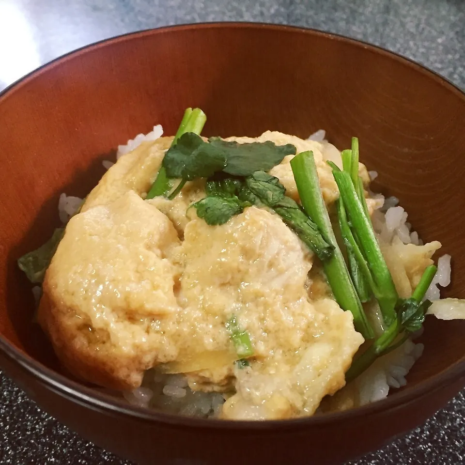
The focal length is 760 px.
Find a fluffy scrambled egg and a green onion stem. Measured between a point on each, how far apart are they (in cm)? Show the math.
Fluffy scrambled egg: at (193, 291), depth ≈ 18.8 cm
Green onion stem: at (325, 227), depth ≈ 19.8 cm
Difference across the image ≈ 3.8 cm
Depth difference = 19.8 - 18.8 = 1.0 cm
Total distance = √(difference across the image² + depth difference²) = √(3.8² + 1.0²) = 3.9 cm
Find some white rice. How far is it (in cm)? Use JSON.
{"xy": [367, 383], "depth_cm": 19.4}
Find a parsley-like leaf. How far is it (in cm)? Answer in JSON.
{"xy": [251, 155], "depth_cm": 21.1}
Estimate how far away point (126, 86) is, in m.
0.240
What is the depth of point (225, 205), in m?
0.194
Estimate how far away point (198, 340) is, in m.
0.184
